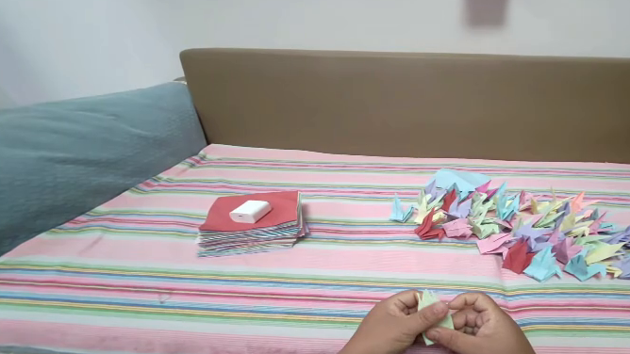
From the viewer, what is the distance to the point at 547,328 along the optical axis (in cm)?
27.6

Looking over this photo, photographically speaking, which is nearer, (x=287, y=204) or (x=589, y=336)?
(x=589, y=336)

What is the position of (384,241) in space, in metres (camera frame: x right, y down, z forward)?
(0.114, 0.146, 0.494)

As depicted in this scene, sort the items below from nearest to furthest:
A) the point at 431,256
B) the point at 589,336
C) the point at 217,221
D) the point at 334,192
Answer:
the point at 589,336
the point at 431,256
the point at 217,221
the point at 334,192

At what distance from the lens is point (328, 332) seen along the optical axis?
35.3cm

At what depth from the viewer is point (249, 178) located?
80.3 cm

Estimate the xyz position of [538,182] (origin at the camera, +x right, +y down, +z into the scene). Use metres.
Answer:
(0.524, 0.010, 0.606)

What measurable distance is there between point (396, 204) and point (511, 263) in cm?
23.6

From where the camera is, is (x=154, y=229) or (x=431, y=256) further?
(x=154, y=229)

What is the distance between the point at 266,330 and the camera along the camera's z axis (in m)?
0.380

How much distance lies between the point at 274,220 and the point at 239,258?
95mm

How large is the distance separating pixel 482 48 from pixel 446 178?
56.6 cm

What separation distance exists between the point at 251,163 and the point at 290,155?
0.104 metres

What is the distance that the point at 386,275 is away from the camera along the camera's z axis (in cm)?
41.4

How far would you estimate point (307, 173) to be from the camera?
0.770 meters

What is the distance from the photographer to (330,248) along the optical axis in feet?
1.651

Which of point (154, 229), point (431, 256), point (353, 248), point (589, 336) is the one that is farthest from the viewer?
point (154, 229)

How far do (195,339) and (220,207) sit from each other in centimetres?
26.0

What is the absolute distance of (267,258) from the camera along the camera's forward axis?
0.504 meters

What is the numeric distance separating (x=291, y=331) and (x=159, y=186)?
0.619 metres

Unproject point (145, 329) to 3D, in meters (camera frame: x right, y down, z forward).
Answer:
(-0.199, 0.252, 0.436)

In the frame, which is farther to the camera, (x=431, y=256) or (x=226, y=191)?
(x=226, y=191)

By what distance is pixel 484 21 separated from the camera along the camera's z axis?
0.787 metres
